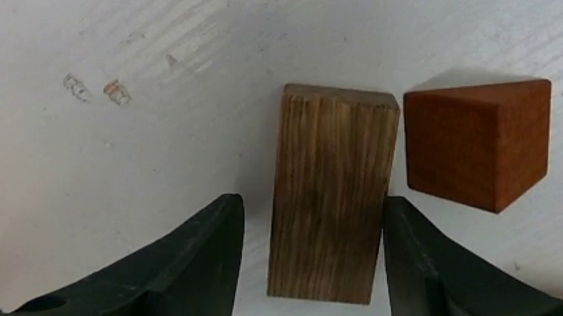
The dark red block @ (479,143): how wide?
about 3.9 cm

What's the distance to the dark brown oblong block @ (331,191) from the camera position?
about 13.2 cm

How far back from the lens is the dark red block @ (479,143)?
about 12.8 cm

